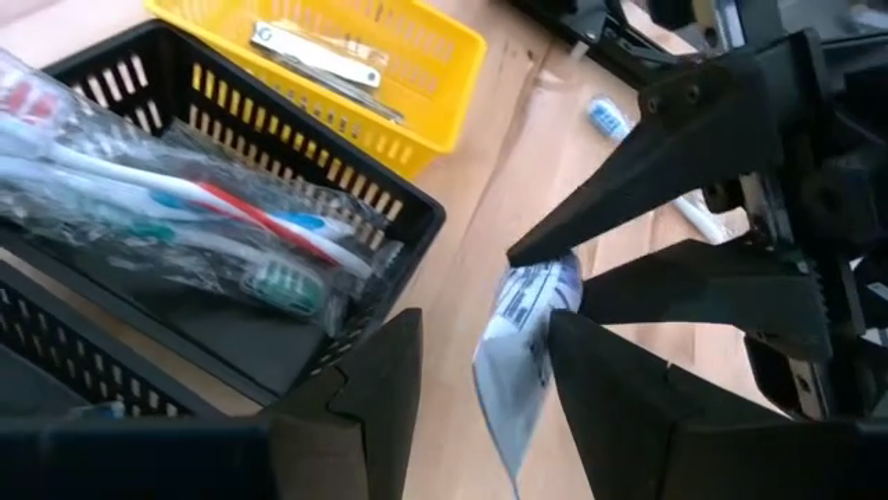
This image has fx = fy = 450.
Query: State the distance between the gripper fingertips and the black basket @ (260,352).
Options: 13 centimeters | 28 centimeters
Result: 13 centimeters
